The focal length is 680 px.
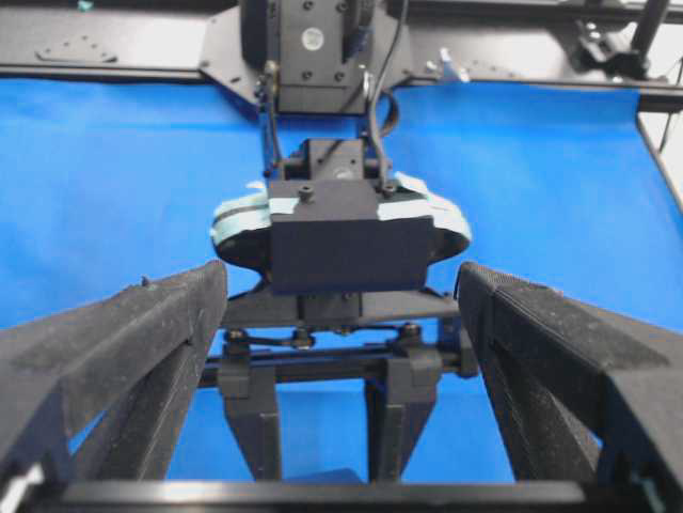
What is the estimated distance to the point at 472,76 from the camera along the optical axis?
2.091 ft

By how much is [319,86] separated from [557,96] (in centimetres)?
37.9

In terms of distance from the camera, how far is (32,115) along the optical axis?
0.57 meters

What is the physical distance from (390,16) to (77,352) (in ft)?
2.09

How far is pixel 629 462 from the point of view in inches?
3.41

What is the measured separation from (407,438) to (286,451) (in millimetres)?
113

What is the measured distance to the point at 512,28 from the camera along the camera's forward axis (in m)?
0.72

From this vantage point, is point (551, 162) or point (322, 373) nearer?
point (322, 373)

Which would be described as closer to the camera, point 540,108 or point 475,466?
point 475,466

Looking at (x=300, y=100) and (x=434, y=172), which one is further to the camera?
(x=434, y=172)

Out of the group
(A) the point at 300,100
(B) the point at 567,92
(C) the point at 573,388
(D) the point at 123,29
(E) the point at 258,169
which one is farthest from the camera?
(D) the point at 123,29

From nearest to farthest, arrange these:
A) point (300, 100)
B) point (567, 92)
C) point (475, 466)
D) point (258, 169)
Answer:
point (300, 100) < point (475, 466) < point (258, 169) < point (567, 92)

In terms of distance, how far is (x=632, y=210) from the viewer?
1.757 feet

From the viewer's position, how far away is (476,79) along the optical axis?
62.5 centimetres

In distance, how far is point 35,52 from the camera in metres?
0.64

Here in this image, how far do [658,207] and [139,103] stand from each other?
0.44m

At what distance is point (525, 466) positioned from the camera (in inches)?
4.84

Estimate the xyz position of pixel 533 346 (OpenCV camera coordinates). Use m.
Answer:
(0.034, 0.016, 0.113)

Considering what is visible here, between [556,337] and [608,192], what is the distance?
485mm

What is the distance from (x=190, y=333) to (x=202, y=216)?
0.37 meters

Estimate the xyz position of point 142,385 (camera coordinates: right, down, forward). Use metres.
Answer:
(-0.038, 0.027, 0.138)

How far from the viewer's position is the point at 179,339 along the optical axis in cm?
13.6

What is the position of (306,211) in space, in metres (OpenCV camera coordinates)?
(-0.008, -0.014, 0.231)
